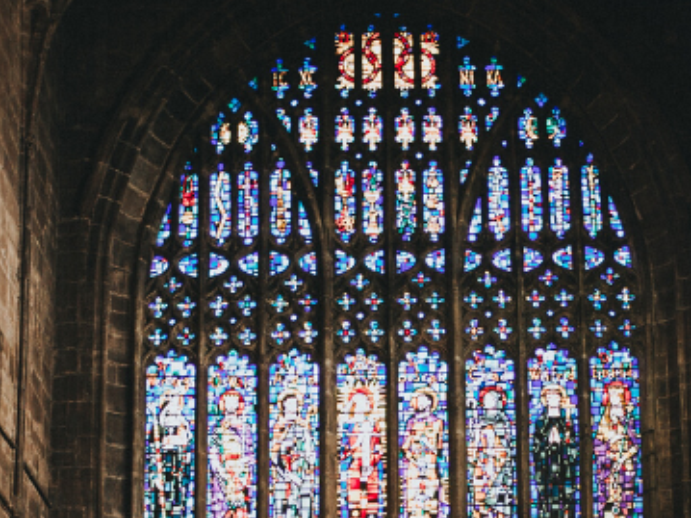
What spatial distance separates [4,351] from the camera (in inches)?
919

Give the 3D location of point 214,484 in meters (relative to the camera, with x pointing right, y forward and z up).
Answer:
(-1.37, 26.29, -2.35)

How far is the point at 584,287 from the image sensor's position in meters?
26.8

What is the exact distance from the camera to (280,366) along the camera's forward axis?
2675cm

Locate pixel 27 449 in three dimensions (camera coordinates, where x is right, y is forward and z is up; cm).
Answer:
(-302, 2395, -181)

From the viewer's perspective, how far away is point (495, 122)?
2741 centimetres

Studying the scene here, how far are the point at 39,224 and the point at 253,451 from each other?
342 centimetres

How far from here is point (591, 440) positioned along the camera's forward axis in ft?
86.5

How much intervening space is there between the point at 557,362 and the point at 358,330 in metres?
2.14

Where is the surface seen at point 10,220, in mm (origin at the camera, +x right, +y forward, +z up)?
(-3171, 23812, 365)

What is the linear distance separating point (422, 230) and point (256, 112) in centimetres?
224

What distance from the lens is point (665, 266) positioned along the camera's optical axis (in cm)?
2645

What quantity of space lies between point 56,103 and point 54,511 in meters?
4.27

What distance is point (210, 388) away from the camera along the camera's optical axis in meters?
26.6

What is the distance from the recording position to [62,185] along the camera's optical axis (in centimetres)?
2646

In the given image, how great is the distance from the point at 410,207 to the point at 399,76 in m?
1.52

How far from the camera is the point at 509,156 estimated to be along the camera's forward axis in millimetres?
27350

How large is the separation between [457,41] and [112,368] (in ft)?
17.5
